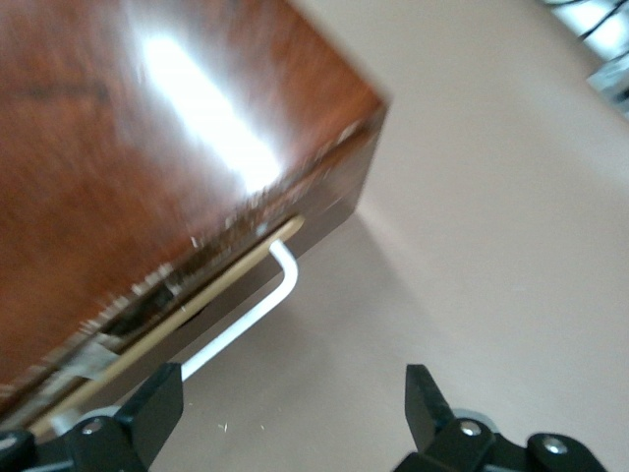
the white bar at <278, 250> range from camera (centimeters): 22
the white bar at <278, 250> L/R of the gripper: left
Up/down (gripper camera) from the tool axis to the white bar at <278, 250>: up
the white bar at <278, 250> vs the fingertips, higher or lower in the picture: higher
